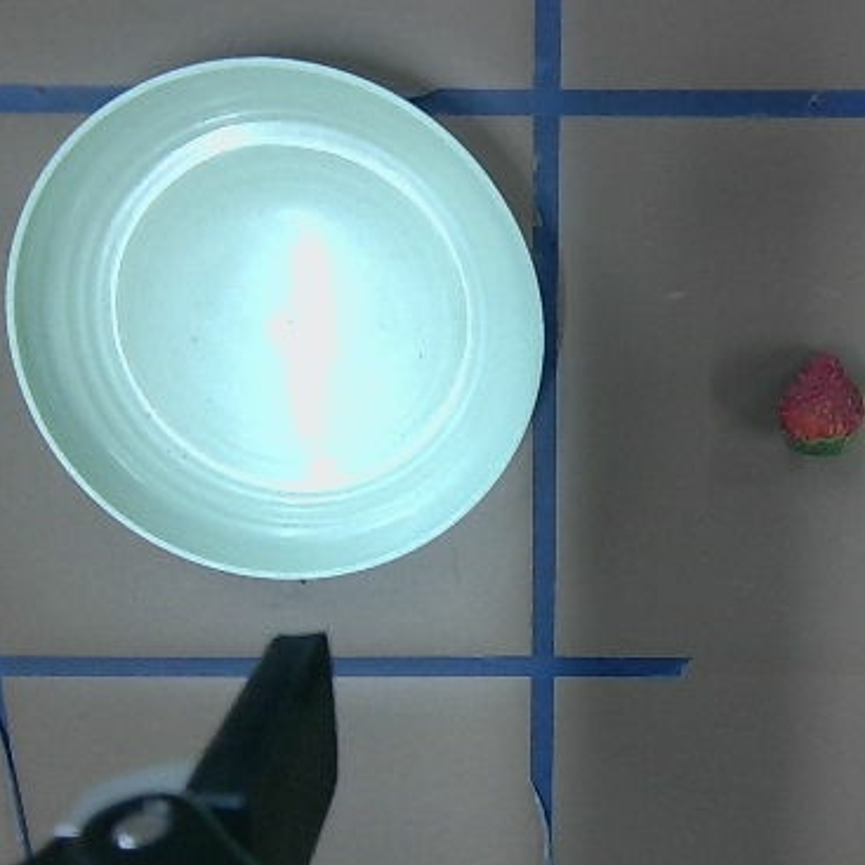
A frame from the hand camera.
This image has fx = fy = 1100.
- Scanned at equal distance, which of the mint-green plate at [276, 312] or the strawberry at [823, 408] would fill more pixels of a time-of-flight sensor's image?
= the mint-green plate
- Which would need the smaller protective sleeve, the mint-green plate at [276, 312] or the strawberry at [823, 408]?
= the strawberry
